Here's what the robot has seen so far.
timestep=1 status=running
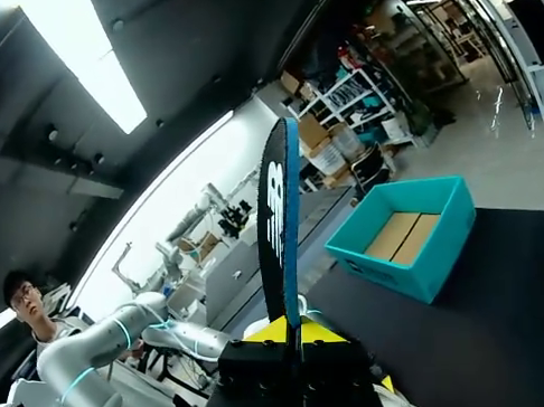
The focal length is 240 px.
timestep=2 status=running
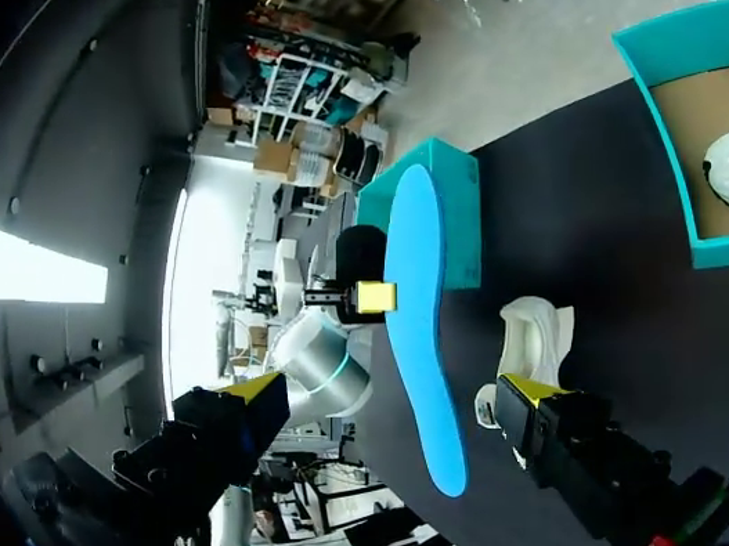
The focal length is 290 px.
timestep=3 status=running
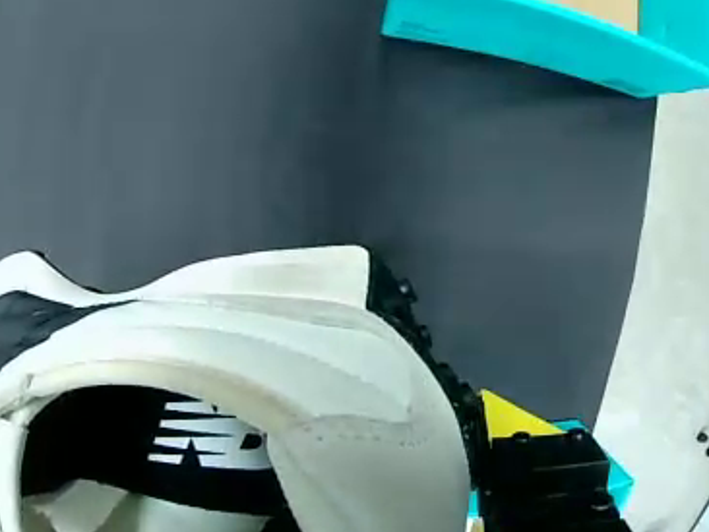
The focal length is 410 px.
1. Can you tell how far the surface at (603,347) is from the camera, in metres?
0.42 m.
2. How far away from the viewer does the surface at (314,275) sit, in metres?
0.13 m.
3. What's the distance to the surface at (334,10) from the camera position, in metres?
0.33 m.
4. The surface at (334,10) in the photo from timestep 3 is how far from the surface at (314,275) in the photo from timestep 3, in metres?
0.32 m.
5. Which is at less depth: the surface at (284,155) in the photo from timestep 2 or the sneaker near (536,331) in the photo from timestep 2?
The sneaker near (536,331) in the photo from timestep 2.
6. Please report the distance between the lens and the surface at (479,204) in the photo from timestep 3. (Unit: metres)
0.38 m.
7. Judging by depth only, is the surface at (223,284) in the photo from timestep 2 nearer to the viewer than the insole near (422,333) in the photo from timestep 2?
No.
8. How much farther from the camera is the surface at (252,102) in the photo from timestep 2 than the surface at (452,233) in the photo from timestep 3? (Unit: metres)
2.85 m.
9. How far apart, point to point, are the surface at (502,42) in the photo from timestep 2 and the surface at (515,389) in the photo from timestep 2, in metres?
2.34 m.
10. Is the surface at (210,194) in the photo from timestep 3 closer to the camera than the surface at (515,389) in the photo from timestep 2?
No.
